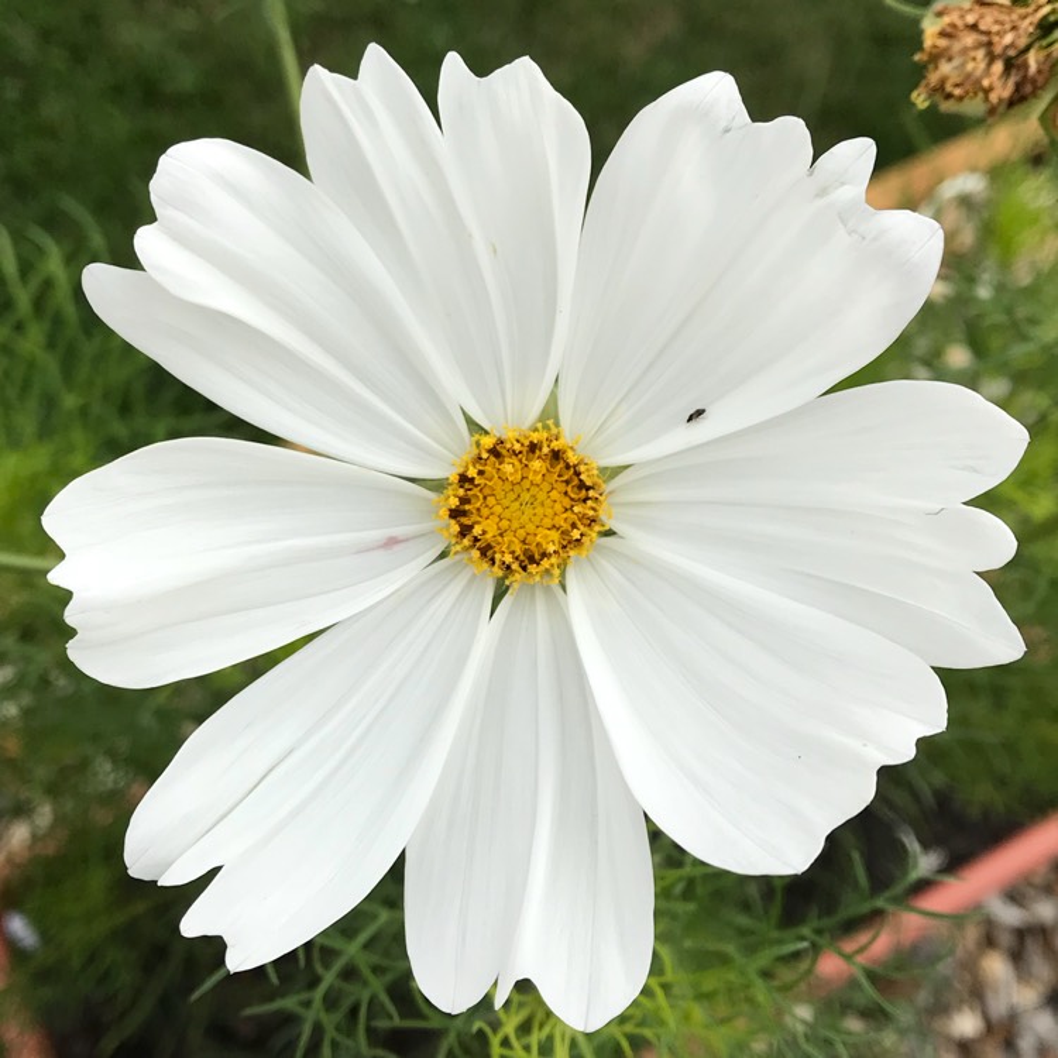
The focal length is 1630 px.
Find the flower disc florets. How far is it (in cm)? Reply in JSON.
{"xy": [524, 504], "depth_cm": 13.1}
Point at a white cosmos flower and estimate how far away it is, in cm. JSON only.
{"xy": [658, 591], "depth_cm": 13.2}
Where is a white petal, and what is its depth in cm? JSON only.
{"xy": [532, 837], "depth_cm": 12.8}
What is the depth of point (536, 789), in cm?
13.0
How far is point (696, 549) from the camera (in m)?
0.129
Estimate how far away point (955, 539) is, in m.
0.116
